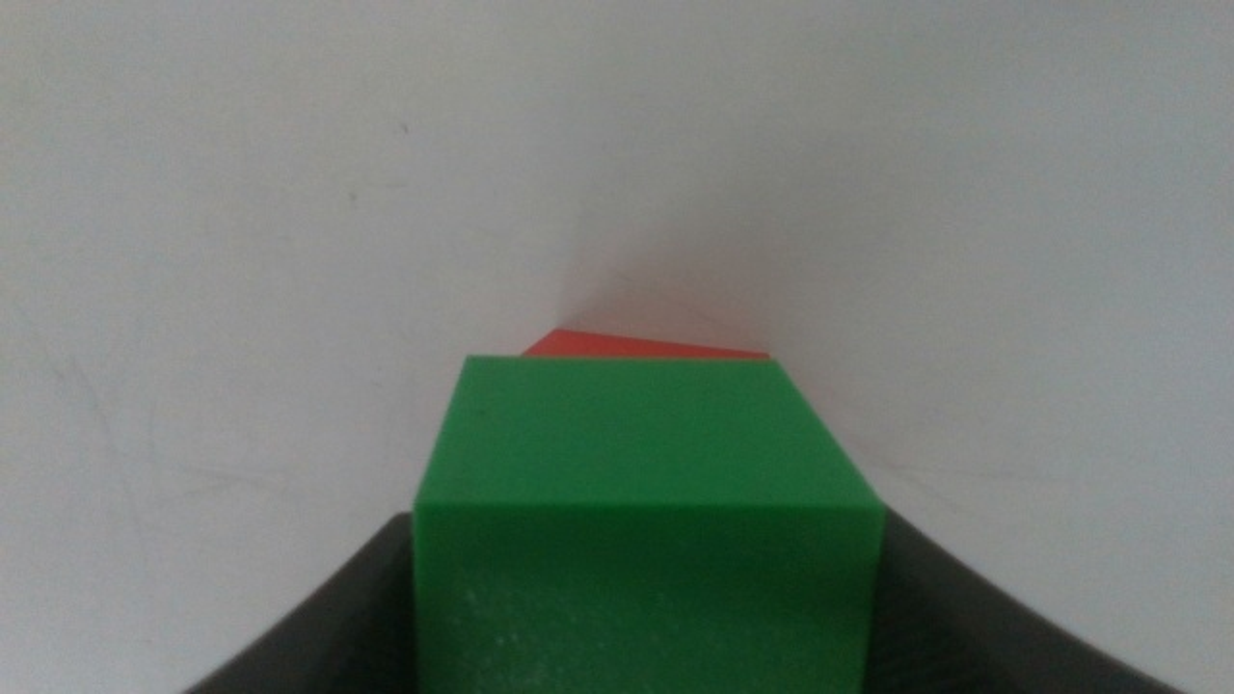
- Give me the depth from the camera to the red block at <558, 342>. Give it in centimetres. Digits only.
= 19.6
